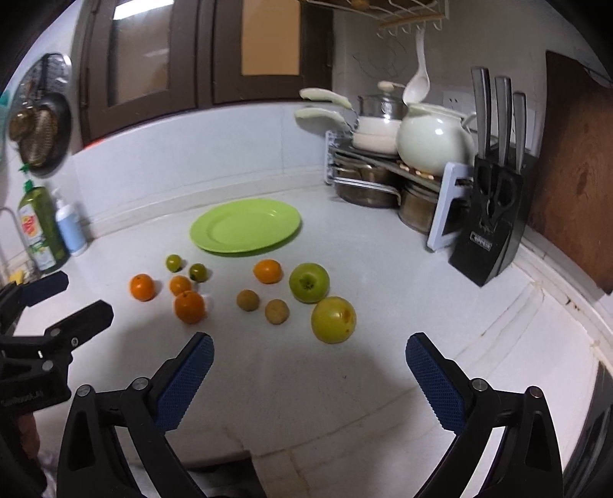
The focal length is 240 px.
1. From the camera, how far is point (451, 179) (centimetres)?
30.2 cm.
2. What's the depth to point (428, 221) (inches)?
17.1 in.
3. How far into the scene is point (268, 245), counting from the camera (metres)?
0.374 m.
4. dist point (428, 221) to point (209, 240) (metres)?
0.431 m.
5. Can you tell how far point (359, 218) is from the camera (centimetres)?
50.0 cm.
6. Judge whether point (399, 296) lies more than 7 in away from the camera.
Yes.
